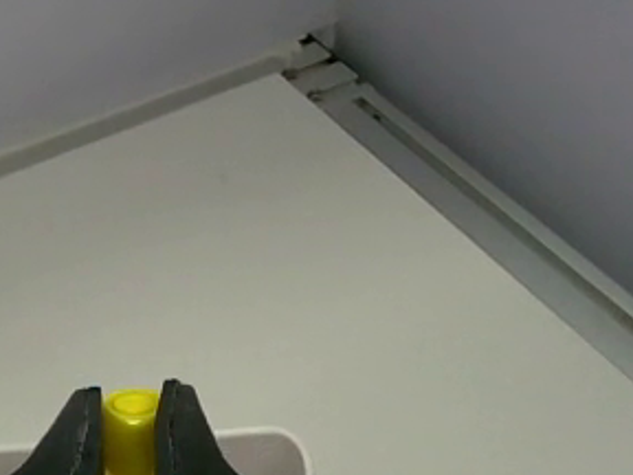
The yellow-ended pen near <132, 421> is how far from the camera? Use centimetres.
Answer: 12.2 centimetres
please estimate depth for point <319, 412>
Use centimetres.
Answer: 37.9 centimetres
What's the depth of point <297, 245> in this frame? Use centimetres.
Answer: 45.5 centimetres
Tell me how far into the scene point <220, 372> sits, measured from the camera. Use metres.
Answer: 0.393 metres
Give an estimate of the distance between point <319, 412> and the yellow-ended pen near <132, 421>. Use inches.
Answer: 10.4 inches
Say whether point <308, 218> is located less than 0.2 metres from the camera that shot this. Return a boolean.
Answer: false
